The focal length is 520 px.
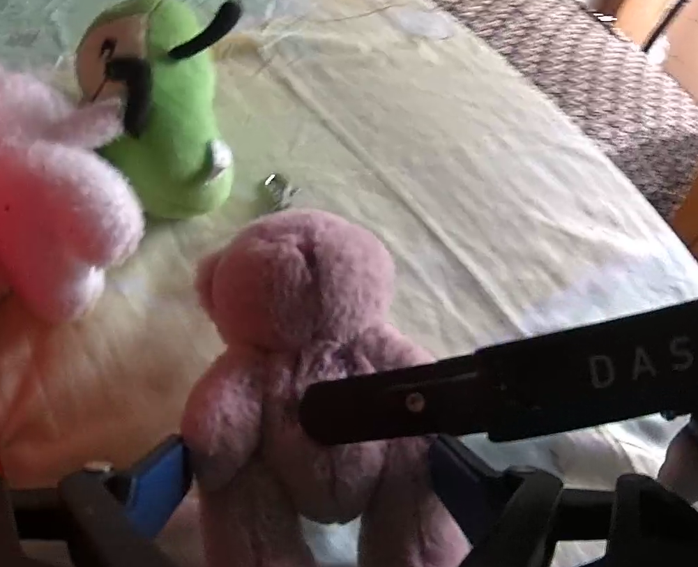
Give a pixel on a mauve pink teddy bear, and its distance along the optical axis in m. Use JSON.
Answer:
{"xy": [305, 341], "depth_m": 0.138}

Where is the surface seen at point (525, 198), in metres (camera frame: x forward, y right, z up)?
(0.312, 0.111, 0.054)

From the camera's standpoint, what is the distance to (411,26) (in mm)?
415

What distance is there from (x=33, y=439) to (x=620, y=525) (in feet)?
0.628

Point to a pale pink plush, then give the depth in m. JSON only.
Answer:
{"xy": [38, 202], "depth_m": 0.169}

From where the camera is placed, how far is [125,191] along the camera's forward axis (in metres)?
0.186

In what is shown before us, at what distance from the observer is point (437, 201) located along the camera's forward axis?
28.9 cm

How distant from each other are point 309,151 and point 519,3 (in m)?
0.826

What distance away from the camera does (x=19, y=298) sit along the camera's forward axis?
0.196 meters

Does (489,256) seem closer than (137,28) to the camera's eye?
No

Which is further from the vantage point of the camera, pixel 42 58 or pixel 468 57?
pixel 468 57

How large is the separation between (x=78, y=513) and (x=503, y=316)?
21.9 centimetres

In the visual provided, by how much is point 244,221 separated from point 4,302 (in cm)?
12.1

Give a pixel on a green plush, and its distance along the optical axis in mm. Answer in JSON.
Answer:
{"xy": [172, 132], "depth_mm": 209}

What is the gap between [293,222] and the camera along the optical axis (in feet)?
0.511

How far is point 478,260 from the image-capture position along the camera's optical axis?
27.1cm

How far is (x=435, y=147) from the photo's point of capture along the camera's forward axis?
31.9 cm

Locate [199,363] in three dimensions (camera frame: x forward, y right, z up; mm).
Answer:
(202, -60, -32)

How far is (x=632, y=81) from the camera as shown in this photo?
812mm

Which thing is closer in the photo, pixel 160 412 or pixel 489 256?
pixel 160 412
